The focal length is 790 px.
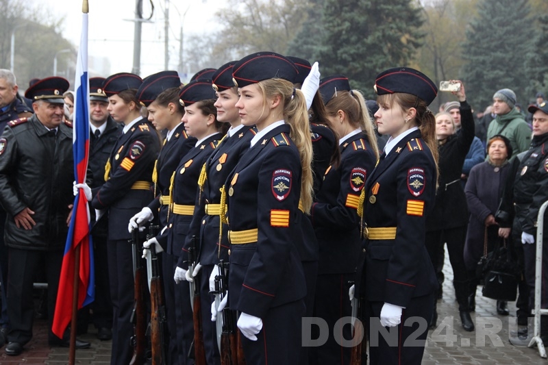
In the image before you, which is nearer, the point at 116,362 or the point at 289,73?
the point at 289,73

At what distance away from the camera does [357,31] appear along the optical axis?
2781 centimetres

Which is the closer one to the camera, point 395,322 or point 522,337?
point 395,322

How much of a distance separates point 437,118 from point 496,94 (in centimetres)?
300

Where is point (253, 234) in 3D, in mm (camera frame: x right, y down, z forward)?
(-111, 276, 4180)

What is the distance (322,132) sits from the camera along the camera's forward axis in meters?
5.38

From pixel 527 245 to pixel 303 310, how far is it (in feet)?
13.5

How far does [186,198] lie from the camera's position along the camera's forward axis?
573cm

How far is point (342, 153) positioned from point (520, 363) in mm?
2817

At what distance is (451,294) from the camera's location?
32.9 ft

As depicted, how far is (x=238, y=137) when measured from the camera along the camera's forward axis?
4965 mm

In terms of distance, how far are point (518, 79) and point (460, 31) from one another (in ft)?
36.5

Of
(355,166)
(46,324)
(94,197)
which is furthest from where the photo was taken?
(46,324)

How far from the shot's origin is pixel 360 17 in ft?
89.2

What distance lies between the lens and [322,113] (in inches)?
221

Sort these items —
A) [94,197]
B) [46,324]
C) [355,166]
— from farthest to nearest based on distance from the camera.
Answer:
[46,324] > [94,197] > [355,166]

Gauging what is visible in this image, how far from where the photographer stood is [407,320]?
14.6 ft

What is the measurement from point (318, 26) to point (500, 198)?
90.9 ft

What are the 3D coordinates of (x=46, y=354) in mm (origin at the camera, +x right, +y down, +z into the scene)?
(-2015, 1526, 6984)

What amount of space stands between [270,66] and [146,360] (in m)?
3.08

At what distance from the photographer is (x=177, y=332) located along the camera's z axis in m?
5.76

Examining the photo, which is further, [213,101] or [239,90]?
[213,101]

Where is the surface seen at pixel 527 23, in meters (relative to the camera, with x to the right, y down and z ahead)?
(12.67, -7.96, 39.41)
